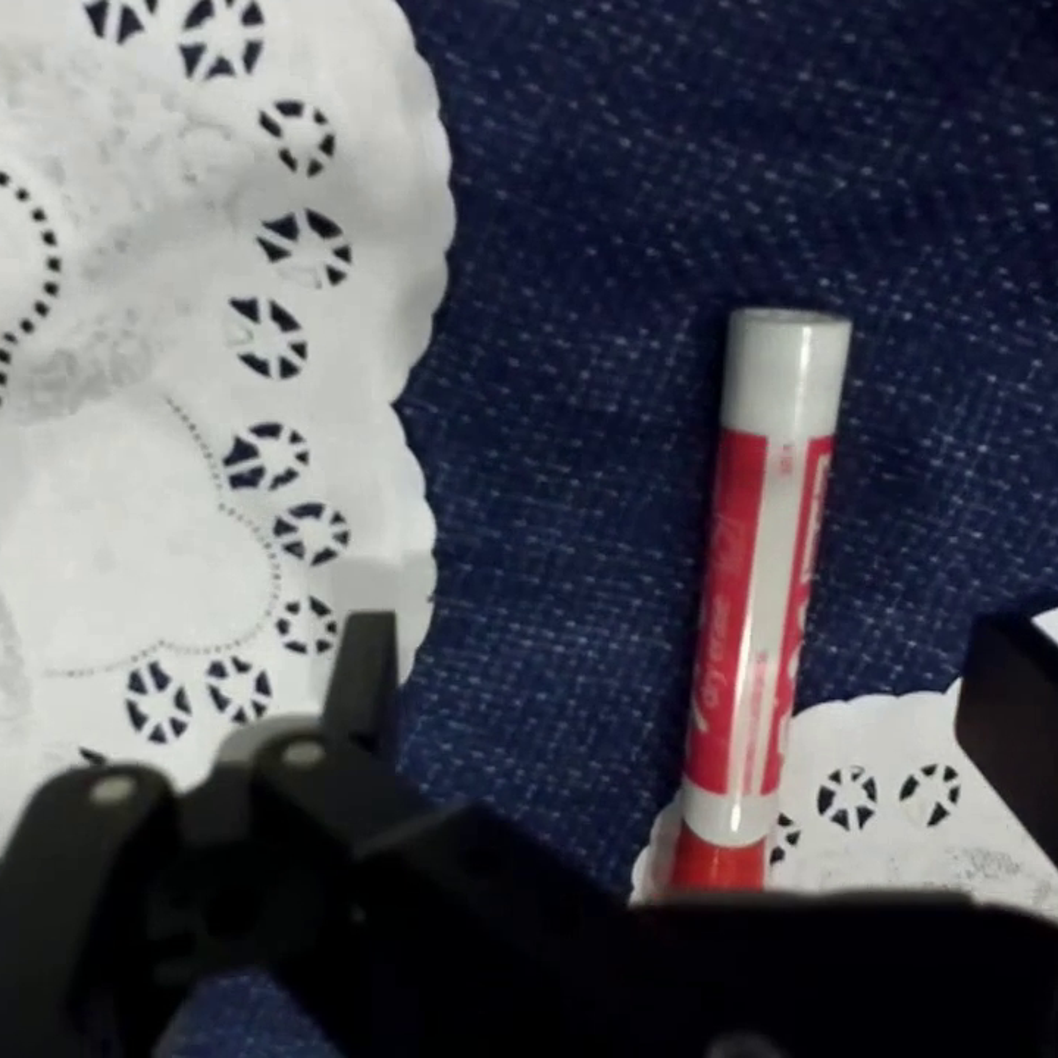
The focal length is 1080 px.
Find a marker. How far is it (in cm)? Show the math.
Location: (789, 347)
Endpoints: (703, 596), (805, 607)
Size in the image = sqrt((805 - 703)^2 + (607 - 596)^2) = 103 px
Actual size: about 1.6 cm
Depth = focal length * actual size / size in the image = 1080 * 1.6 / 103 = 16.8 cm
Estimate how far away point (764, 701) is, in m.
0.18
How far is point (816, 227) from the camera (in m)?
0.17
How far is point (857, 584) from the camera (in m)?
0.18
